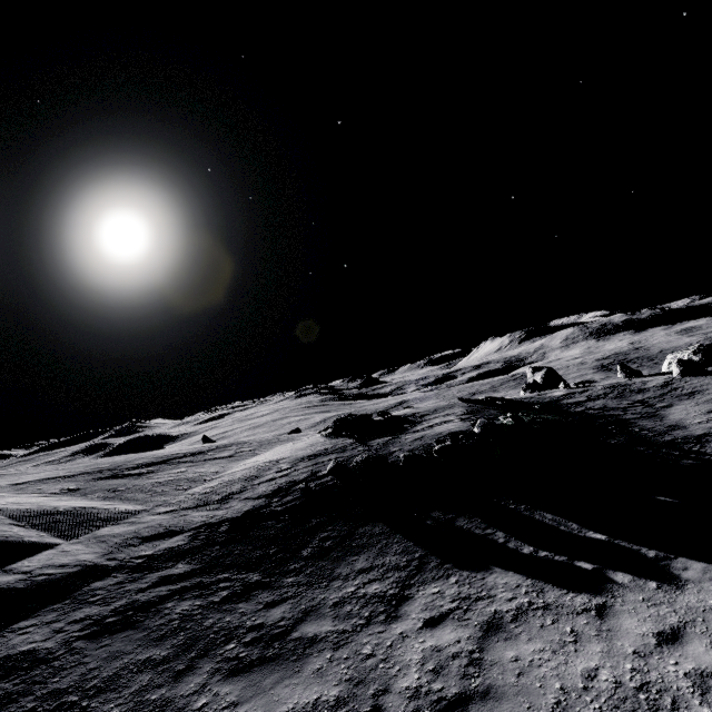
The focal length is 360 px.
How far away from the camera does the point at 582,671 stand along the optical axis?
585 centimetres

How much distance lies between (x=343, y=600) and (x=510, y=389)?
69.5 meters

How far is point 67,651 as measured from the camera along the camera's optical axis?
809 cm

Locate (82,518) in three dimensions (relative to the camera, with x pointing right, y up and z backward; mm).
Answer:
(-12179, -7268, -15875)

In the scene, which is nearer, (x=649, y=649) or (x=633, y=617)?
(x=649, y=649)

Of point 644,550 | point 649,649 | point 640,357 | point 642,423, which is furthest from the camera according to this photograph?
point 640,357

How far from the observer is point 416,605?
824 centimetres

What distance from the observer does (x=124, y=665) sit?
24.8 ft

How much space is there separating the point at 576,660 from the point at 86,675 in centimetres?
956

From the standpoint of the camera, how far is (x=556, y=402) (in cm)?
2506

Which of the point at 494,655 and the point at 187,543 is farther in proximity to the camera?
the point at 187,543

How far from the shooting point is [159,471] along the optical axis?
24391mm

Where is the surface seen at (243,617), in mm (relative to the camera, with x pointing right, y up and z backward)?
(-2775, -6439, -8750)

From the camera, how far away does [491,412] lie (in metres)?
22.8

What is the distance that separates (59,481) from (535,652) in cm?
2922

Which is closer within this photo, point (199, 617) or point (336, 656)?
point (336, 656)

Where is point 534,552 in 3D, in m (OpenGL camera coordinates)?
(4.69, -5.15, -9.34)

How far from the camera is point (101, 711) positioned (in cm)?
657

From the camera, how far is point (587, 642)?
6.37 meters

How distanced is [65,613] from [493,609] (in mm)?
11044

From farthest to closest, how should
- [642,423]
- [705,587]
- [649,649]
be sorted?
[642,423], [705,587], [649,649]

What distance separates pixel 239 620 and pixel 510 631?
619 centimetres

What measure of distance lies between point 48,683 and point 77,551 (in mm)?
7132
